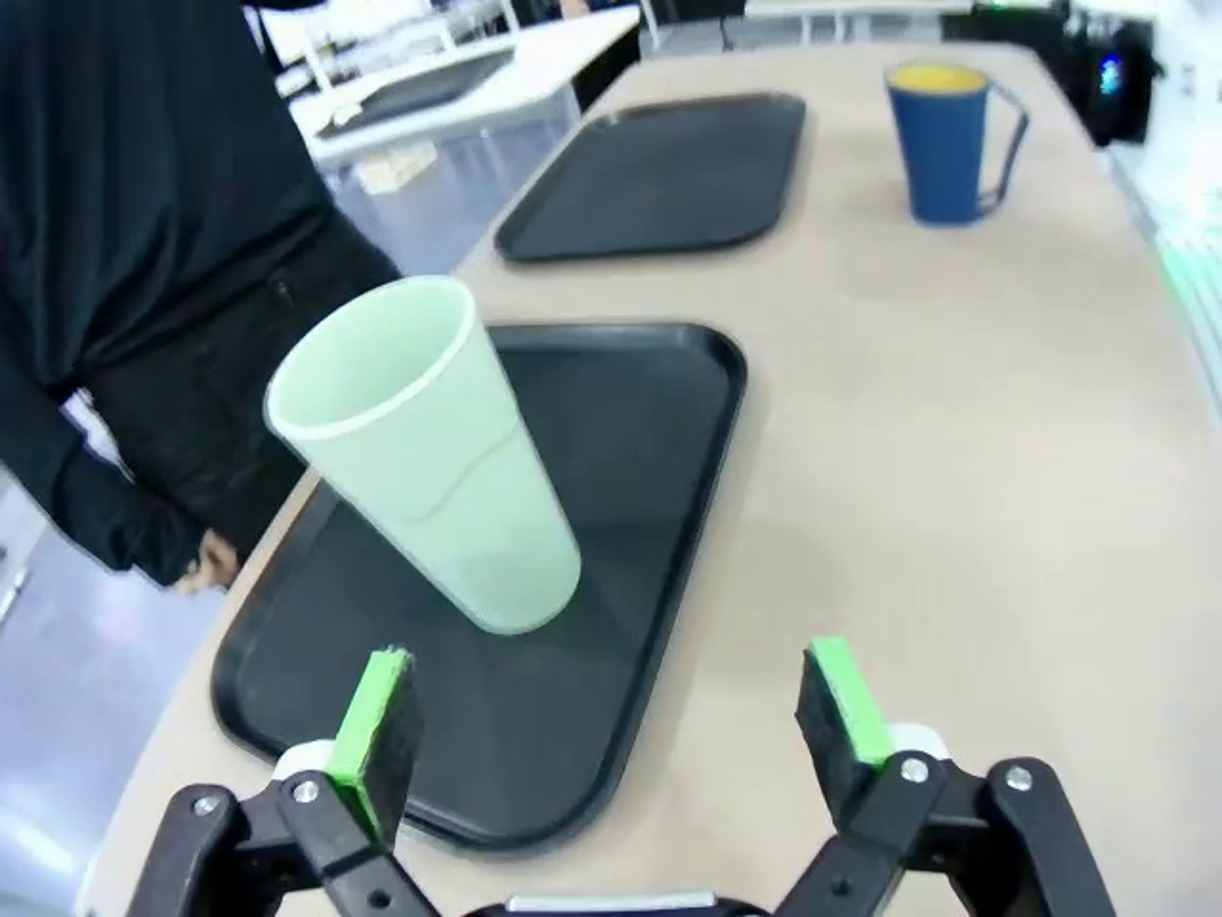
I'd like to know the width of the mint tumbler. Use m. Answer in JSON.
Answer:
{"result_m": 0.075}
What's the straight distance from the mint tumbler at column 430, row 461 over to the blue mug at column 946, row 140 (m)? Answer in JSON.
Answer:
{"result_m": 0.412}
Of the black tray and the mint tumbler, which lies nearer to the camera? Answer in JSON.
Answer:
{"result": "mint tumbler"}
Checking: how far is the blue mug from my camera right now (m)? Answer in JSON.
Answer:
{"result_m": 0.406}
